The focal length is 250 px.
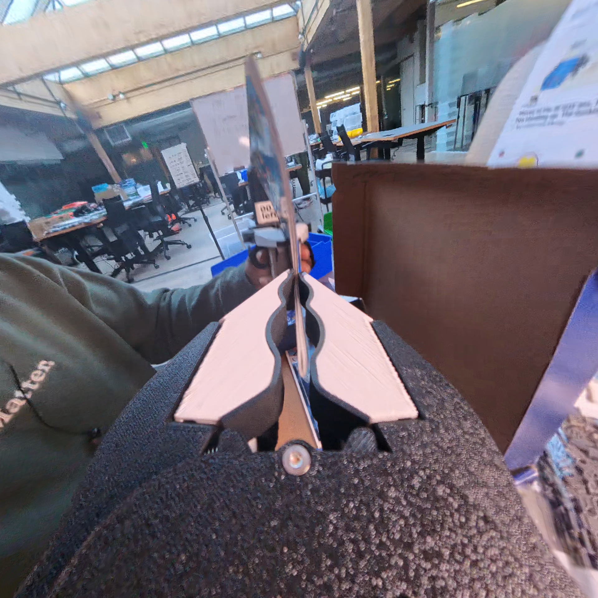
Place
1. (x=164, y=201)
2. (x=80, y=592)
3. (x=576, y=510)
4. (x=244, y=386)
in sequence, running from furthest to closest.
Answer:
1. (x=164, y=201)
2. (x=576, y=510)
3. (x=244, y=386)
4. (x=80, y=592)

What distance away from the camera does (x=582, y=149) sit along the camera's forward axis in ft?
0.770

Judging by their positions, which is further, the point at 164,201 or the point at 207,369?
the point at 164,201

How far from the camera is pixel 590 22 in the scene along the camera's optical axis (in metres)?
0.242

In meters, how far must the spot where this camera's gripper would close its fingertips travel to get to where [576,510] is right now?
0.313

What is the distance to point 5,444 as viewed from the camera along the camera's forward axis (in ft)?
0.793

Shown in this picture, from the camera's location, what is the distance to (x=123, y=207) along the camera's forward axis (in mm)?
2985

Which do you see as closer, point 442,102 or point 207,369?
point 207,369

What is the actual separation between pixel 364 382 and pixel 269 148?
5.08 inches

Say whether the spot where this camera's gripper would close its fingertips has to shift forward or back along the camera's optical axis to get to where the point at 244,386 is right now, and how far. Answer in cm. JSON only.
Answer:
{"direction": "back", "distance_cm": 8.1}

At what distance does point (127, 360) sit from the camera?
0.420 m

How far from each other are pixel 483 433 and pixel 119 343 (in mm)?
491

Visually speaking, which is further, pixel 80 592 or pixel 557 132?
pixel 557 132

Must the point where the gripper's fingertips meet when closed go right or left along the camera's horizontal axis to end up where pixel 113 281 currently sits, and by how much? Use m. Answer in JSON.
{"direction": "left", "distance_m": 0.333}

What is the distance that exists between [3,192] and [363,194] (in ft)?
18.565

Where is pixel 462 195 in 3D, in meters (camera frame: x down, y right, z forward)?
(-0.073, 0.115, 0.178)

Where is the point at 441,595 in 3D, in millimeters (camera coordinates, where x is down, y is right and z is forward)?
(44, 21, 37)

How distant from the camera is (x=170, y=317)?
481 mm

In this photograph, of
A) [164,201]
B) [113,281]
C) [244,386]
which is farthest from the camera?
[164,201]

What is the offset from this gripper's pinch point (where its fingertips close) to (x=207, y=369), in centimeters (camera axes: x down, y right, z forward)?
(3.6, -2.8, -7.6)

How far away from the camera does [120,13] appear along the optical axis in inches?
140.43

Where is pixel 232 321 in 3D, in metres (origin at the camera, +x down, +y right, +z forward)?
(0.009, -0.026, 0.096)

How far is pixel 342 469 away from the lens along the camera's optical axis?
0.165 feet

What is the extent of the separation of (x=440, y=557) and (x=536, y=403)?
0.170 m

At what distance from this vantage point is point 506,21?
3.431 meters

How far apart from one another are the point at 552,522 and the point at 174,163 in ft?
9.238

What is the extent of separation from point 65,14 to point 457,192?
20.048 feet
